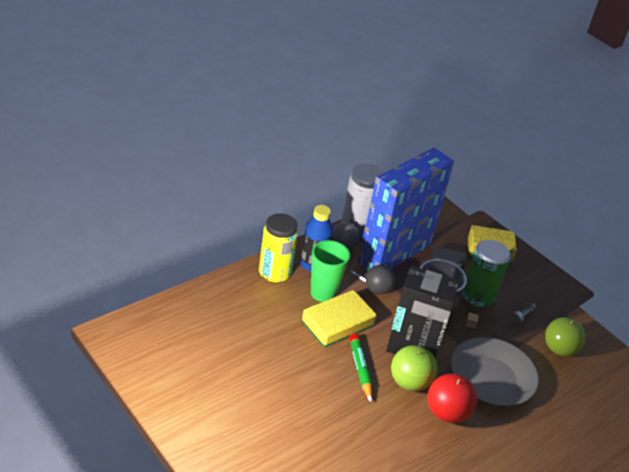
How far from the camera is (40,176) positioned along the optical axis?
3.026m

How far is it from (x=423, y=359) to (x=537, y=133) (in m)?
2.200

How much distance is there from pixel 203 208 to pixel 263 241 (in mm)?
1297

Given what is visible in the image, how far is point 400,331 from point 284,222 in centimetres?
29.3

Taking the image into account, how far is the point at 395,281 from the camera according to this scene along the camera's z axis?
1834 mm

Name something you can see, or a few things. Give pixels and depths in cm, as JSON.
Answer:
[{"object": "jar", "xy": [278, 247], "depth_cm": 172.6}, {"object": "can", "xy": [486, 272], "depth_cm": 175.0}]

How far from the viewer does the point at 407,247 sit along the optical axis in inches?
73.07

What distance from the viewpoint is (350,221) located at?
189.6cm

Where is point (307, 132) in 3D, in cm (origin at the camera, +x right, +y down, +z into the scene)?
(-2.7, -37.6, 340.7)

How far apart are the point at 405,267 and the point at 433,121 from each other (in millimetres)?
1794

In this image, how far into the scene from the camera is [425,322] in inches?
63.72

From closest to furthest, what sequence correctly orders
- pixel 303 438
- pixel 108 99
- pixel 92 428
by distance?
pixel 303 438 → pixel 92 428 → pixel 108 99

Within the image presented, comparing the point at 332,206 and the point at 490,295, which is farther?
the point at 332,206

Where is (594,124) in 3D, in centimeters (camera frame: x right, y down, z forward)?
(110.2, -43.9, 370.4)

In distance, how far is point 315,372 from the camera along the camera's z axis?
64.40 inches

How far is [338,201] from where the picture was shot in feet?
10.271

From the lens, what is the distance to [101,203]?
2.967 metres
